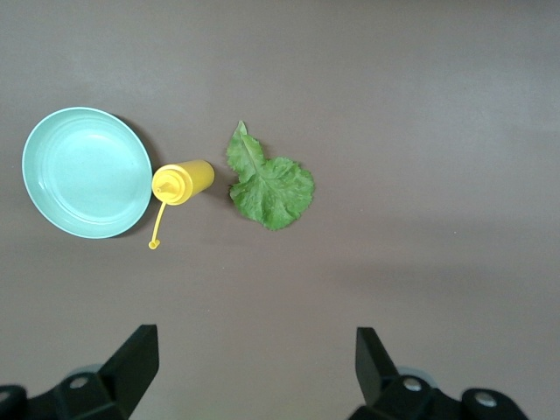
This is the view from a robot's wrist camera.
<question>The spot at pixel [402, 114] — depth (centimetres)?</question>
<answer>Close to 50.2 cm.</answer>
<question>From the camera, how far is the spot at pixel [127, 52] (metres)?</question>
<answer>Approximately 0.493 m.</answer>
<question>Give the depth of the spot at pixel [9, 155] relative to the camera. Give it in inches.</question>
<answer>That's 20.9 in.</answer>
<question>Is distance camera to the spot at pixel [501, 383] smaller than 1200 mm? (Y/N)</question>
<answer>Y</answer>
